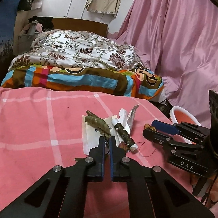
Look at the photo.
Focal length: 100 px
Checking: how far is the paper-and-leaf roll located at (x=124, y=134) from my camera right now in cm? Digits only.
14.0
What's the depth of the pink checked blanket located at (x=21, y=126) in this frame in cm? Digits only.
11.1
Find the depth of pixel (x=39, y=137). Answer in cm. Digits only.
11.2
Estimate the real-world distance between the paper-and-leaf roll located at (x=124, y=134) and the patterned quilt located at (x=80, y=50). Answer in cm. Digits only.
81.7
